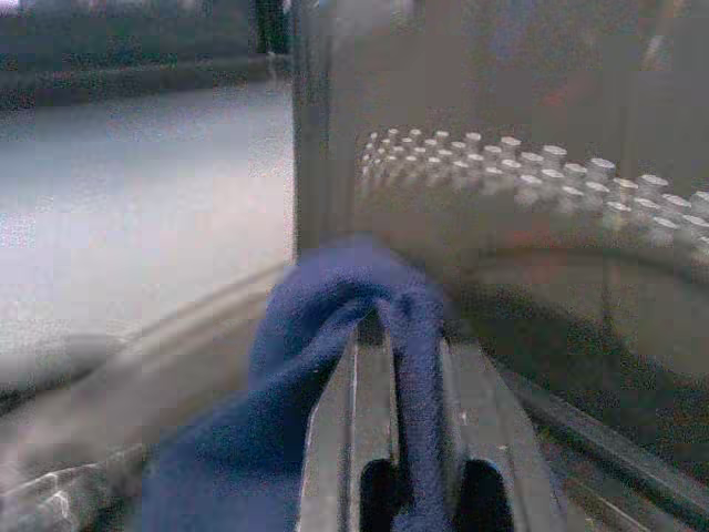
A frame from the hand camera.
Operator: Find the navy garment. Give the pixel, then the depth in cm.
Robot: column 332, row 333, 10.7 cm
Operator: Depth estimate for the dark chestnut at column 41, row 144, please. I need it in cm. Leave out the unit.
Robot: no dark chestnut in view
